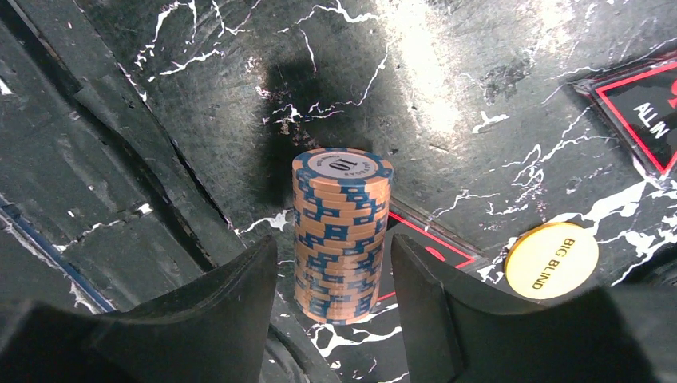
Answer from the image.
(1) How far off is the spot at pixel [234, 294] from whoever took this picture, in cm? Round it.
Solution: 9 centimetres
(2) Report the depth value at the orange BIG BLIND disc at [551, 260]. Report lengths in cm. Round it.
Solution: 18 centimetres
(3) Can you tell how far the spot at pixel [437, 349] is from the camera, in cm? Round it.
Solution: 8 centimetres
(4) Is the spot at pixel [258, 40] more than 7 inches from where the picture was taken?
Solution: no
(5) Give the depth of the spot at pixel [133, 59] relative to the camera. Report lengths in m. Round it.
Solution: 0.14 metres
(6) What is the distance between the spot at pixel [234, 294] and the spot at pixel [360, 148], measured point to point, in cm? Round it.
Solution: 9 centimetres
